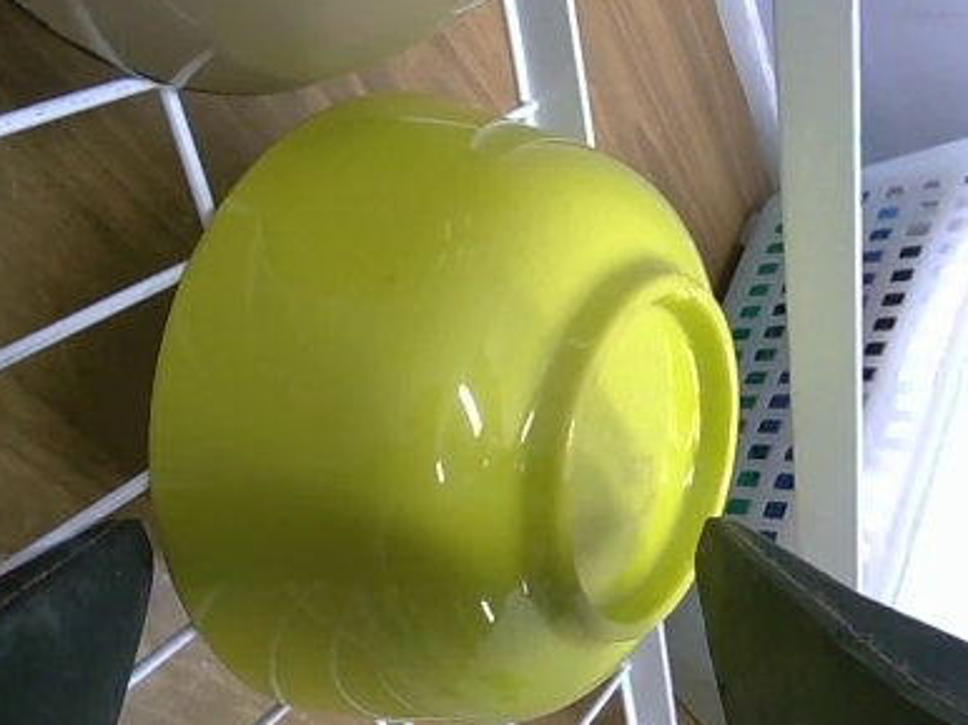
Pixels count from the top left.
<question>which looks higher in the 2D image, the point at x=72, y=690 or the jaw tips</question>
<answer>the jaw tips</answer>
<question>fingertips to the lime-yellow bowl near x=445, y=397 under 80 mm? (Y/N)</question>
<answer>Y</answer>
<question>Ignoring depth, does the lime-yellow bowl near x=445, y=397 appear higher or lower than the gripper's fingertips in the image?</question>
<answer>higher</answer>
